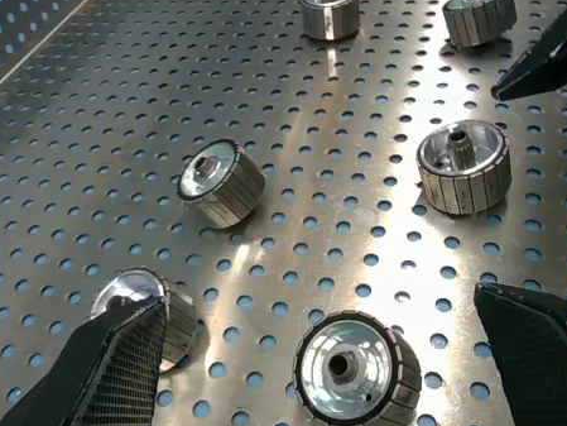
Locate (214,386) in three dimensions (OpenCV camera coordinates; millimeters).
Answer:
(-27, 66, 186)

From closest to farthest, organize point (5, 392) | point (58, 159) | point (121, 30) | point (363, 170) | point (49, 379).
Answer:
point (49, 379)
point (5, 392)
point (363, 170)
point (58, 159)
point (121, 30)

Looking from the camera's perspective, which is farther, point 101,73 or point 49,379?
point 101,73

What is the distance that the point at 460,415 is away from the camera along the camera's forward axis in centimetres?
16.6

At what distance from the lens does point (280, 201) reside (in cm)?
24.5

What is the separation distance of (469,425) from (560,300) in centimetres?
9.8

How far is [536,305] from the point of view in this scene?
0.275ft

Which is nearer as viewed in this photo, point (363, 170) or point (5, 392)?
point (5, 392)

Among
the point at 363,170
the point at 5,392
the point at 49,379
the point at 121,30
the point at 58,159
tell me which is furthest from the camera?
the point at 121,30

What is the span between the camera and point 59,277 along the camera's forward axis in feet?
0.776

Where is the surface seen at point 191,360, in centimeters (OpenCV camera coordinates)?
(-3.7, 5.9, 19.5)

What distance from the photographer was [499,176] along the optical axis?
8.07 inches

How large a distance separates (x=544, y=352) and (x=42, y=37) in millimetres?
447

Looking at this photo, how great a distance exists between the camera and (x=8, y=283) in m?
0.240

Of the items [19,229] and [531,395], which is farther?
[19,229]

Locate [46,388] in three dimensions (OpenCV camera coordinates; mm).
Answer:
(-33, 24, 67)

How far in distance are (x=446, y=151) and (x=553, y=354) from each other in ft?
0.543

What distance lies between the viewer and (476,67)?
29.0 centimetres

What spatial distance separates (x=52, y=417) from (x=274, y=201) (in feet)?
0.619

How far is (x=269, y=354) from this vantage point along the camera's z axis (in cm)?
19.2

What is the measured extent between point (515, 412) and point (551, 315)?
2.1 cm

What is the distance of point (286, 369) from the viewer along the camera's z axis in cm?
18.6

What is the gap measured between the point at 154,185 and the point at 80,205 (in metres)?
0.043
